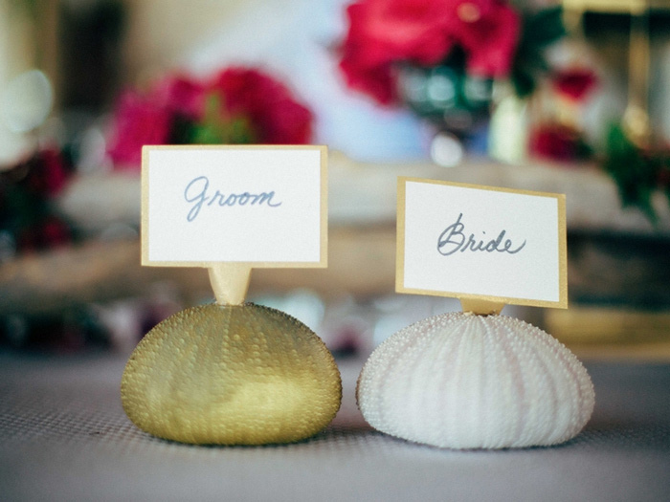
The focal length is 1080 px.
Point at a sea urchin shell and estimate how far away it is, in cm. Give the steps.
Location: (475, 385)
Endpoints: (360, 378), (591, 391)
Size in the image = sqrt((591 - 360)^2 + (391 - 378)^2) = 231 px
Real size: about 9.2 cm
Distance from the camera = focal length * real size / size in the image = 1080 * 9.2 / 231 = 43.0 cm
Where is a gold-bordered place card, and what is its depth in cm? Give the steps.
Location: (234, 205)
Endpoints: (142, 207), (325, 205)
Size in the image = sqrt((325 - 142)^2 + (207 - 205)^2) = 183 px
Real size: about 7.6 cm
Distance from the camera = focal length * real size / size in the image = 1080 * 7.6 / 183 = 44.9 cm
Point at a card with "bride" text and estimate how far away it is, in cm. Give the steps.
Location: (480, 244)
Endpoints: (398, 227), (565, 259)
Size in the image = sqrt((565 - 398)^2 + (259 - 227)^2) = 170 px
Real size: about 7.1 cm
Distance from the camera = focal length * real size / size in the image = 1080 * 7.1 / 170 = 45.1 cm
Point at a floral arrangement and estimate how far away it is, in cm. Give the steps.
Location: (208, 115)
Endpoints: (112, 122), (303, 105)
Size in the image = sqrt((303 - 112)^2 + (122 - 105)^2) = 192 px
Real size: about 13.5 cm
Distance from the camera = focal length * real size / size in the image = 1080 * 13.5 / 192 = 75.9 cm
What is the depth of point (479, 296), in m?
0.448
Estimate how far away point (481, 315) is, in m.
0.453
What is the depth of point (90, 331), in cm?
81.3
